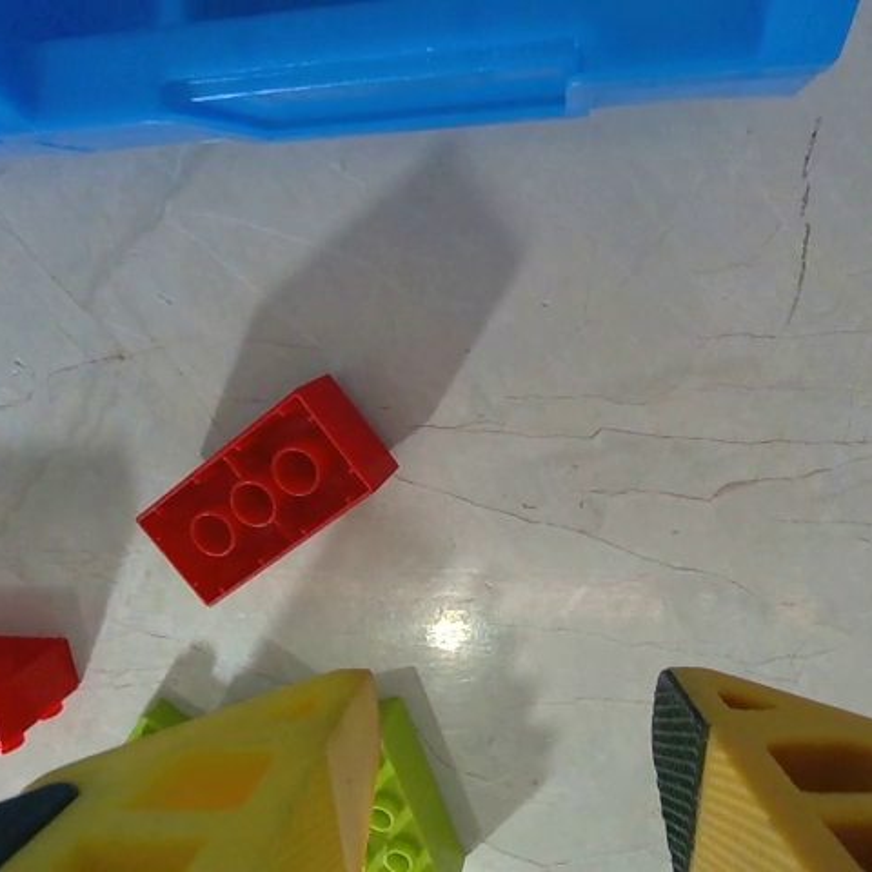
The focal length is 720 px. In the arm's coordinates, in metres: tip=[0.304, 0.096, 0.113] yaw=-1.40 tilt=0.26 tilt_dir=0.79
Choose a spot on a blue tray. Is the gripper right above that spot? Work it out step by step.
Blue tray: at (35, 77)
Where the gripper would land: (573, 477)
Error right in the image ≈ -0.094 m
Error up in the image ≈ 0.089 m
Image right, in the arm's axes = (cos(yaw), sin(yaw)) = (cos(-1.40), sin(-1.40)) = (0.170, -0.985)
Image up, in the arm's axes = (-sin(yaw), cos(yaw)) = (0.985, 0.170)
Move = error right * image right + error up * image up = -0.094 * (0.170, -0.985) + 0.089 * (0.985, 0.170) = (0.072, 0.108) m
New position = tip + move = (0.304, 0.096) + (0.072, 0.108) = (0.376, 0.204) m
Length of the move = sqrt(0.072^2 + 0.108^2) = 0.130 m
Lined up (within 0.02 m)? 0.130 >= 0.02, so no
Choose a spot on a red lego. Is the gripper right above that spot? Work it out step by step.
Red lego: at (309, 458)
Where the gripper would land: (573, 477)
Error right in the image ≈ -0.067 m
Error up in the image ≈ 0.007 m
Image right, in the arm's axes = (cos(yaw), sin(yaw)) = (cos(-1.40), sin(-1.40)) = (0.170, -0.985)
Image up, in the arm's axes = (-sin(yaw), cos(yaw)) = (0.985, 0.170)
Move = error right * image right + error up * image up = -0.067 * (0.170, -0.985) + 0.007 * (0.985, 0.170) = (-0.004, 0.067) m
New position = tip + move = (0.304, 0.096) + (-0.004, 0.067) = (0.300, 0.163) m
Length of the move = sqrt((-0.004)^2 + 0.067^2) = 0.067 m
Lined up (within 0.02 m)? 0.067 >= 0.02, so no
